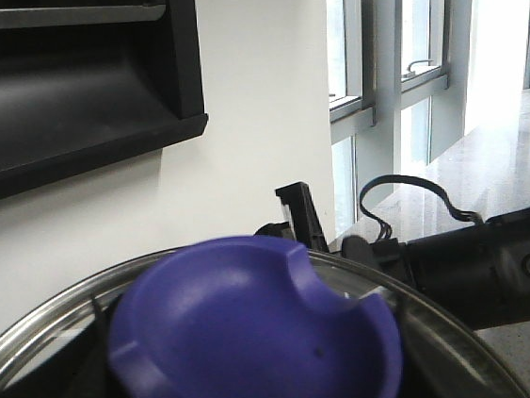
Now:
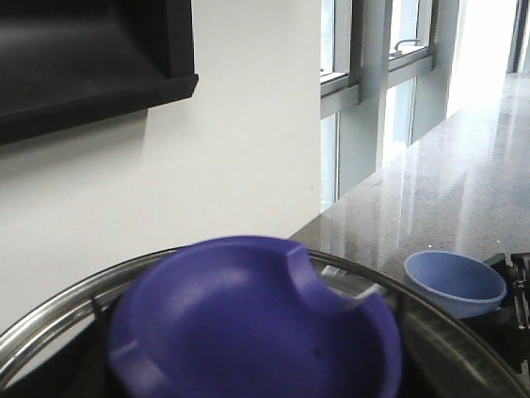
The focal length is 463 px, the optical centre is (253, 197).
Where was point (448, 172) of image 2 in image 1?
[466, 192]
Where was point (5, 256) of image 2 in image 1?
[30, 293]
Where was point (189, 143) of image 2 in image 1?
[203, 177]
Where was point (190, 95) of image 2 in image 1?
[201, 133]
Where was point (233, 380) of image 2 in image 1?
moved
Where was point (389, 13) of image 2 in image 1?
[399, 37]
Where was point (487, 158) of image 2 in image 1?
[504, 177]
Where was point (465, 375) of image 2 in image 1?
on the gripper
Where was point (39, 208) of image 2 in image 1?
[61, 247]
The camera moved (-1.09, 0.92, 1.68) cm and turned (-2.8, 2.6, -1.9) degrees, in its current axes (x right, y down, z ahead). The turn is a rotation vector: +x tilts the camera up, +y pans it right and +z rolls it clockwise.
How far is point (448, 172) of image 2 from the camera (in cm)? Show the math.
Match in image 1: (466, 192)
Lens distortion: small
With the camera's turn undone = (466, 192) rotated by (2.8, -2.6, 1.9) degrees = (442, 176)
Shift in x = 442 - 448 = -6 px, too small to triangulate
Depth: about 105.1 cm
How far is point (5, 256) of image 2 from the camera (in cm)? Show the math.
Match in image 1: (30, 293)
Lens distortion: small
With the camera's turn undone = (30, 293) rotated by (2.8, -2.6, 1.9) degrees = (3, 264)
Shift in y = 264 - 256 = 8 px, too small to triangulate
Depth: about 40.7 cm
